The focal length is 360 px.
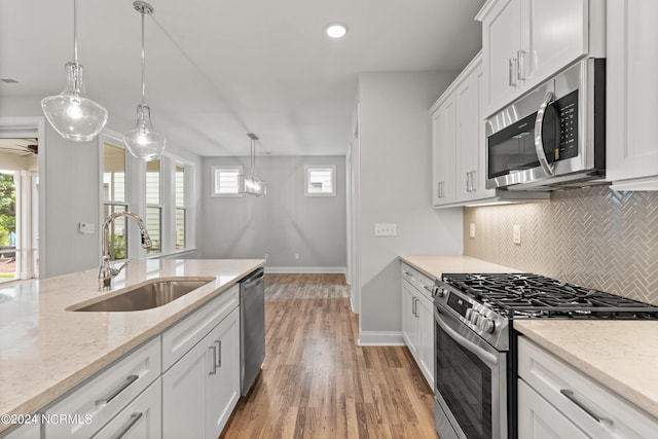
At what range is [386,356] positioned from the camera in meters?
3.21

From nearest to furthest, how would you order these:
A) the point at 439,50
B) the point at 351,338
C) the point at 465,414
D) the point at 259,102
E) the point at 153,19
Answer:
the point at 465,414 → the point at 153,19 → the point at 439,50 → the point at 351,338 → the point at 259,102

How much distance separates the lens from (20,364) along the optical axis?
85cm

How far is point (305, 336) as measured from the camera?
3.75 m

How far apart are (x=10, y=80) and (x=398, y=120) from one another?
395 cm

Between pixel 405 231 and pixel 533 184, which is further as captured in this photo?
pixel 405 231

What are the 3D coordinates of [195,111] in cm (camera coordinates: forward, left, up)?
(480, 179, 145)

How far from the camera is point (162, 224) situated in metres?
6.60

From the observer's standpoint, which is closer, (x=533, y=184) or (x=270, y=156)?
(x=533, y=184)

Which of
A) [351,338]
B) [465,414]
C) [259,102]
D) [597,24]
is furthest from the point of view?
[259,102]

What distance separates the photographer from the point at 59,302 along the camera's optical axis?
150cm

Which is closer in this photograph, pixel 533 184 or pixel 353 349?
pixel 533 184

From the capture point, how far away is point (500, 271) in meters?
2.45

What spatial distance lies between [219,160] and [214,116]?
3246 mm

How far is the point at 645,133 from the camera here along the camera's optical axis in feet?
3.58

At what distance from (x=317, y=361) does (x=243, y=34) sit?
8.96 feet

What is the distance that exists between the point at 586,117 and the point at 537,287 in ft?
2.92

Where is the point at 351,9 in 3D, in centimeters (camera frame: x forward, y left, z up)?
(244, -15, 143)

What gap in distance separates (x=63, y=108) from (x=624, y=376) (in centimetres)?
240

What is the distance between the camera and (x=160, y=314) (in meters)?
1.32

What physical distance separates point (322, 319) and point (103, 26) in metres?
3.56

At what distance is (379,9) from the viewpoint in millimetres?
2451

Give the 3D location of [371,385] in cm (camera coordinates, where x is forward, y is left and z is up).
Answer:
(265, -32, -123)
